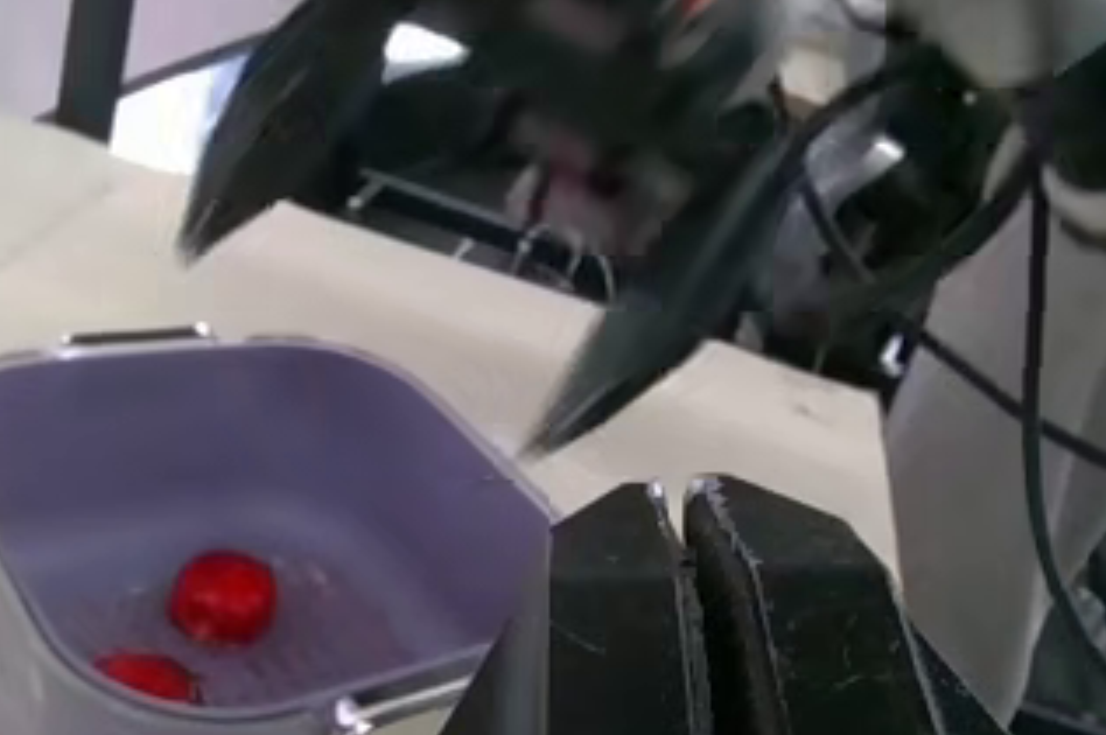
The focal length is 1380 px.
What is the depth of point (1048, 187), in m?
0.35
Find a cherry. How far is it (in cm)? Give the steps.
Location: (225, 589)
Edges: (169, 598), (274, 598)
Size in pixels = 274 − 169 = 105 px
Real size ≈ 2.9 cm
Distance from the camera = focal length × real size / size in pixels = 1380 × 2.9 / 105 = 38.1 cm
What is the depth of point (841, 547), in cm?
7.7
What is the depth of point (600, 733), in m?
0.07
